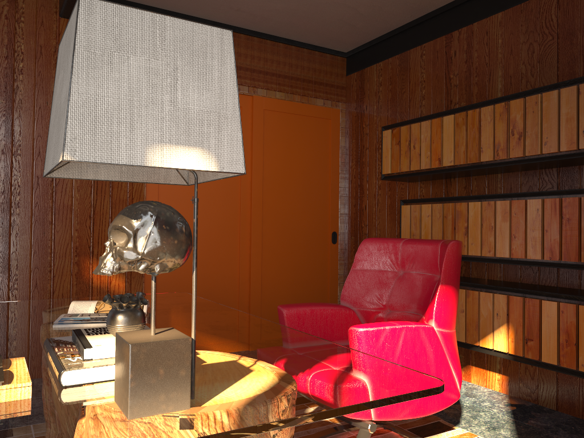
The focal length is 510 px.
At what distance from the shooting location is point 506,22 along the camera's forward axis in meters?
3.14

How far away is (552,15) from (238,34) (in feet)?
7.32

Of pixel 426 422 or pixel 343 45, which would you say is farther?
pixel 343 45

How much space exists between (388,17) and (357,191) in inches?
55.3

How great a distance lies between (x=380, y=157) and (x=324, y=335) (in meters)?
2.21

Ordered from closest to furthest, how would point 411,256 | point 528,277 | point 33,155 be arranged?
point 411,256, point 528,277, point 33,155

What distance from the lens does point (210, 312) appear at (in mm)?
2126

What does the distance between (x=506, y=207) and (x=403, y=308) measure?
3.04 ft

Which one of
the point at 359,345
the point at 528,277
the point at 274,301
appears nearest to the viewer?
the point at 359,345

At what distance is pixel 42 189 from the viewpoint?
3.27 meters

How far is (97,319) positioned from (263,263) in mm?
2339

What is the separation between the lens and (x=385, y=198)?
406 cm

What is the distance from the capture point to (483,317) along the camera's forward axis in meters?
2.86

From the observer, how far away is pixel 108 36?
84cm

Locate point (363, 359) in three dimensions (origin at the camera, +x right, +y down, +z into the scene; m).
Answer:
(0.20, 0.39, 1.40)

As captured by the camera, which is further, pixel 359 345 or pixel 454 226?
pixel 454 226

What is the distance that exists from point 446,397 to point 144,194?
2502 millimetres

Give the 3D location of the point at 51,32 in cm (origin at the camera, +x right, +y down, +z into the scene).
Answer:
(-157, -122, 331)

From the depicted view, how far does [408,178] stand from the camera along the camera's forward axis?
3502 mm

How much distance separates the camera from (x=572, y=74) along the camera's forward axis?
2778 mm

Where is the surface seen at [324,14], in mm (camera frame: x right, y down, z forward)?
(242, -1508, 3730)

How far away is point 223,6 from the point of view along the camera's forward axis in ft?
11.9

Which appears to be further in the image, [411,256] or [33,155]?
[33,155]
